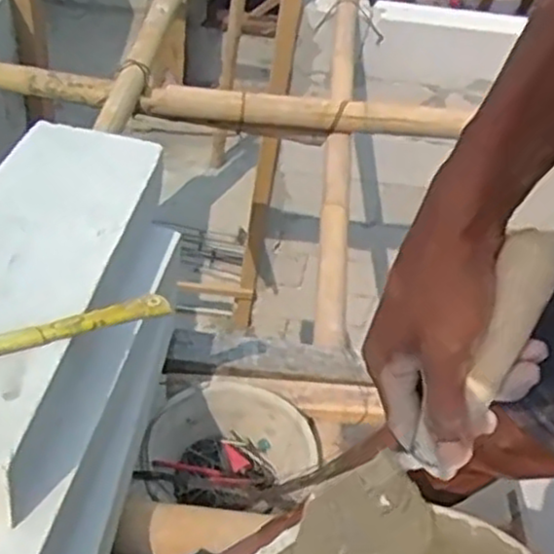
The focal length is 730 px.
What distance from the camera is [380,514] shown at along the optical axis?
18.32 inches

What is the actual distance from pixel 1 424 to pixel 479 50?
6.328 feet

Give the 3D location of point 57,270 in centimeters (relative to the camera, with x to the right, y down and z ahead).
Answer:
(-25.4, -0.8, 83.1)

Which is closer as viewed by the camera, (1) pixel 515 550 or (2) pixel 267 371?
(1) pixel 515 550

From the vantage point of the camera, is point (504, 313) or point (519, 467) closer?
point (504, 313)

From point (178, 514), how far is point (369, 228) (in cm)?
177.3

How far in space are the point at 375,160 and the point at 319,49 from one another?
474mm

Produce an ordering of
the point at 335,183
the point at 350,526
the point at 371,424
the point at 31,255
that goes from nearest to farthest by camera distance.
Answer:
the point at 350,526 < the point at 31,255 < the point at 371,424 < the point at 335,183

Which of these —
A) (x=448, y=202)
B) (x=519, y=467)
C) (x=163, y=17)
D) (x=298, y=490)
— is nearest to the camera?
(x=448, y=202)

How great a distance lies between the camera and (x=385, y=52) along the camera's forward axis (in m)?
2.067

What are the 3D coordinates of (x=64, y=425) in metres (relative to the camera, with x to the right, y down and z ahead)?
(-0.213, 0.150, 0.719)

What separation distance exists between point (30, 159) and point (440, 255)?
0.729 metres

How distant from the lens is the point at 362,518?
1.518 feet

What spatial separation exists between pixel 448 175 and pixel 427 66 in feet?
6.071

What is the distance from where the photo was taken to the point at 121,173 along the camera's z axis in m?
0.986

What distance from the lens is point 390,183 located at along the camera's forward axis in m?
2.467

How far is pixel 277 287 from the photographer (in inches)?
114.22

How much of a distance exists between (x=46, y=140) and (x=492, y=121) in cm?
76.4

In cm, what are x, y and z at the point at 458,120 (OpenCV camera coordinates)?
(40.4, -35.3, 171.1)

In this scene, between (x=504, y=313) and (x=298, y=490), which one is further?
(x=298, y=490)

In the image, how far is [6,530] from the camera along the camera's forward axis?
0.662 meters

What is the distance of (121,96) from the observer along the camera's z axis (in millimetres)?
1531

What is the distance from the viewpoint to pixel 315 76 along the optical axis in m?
2.121
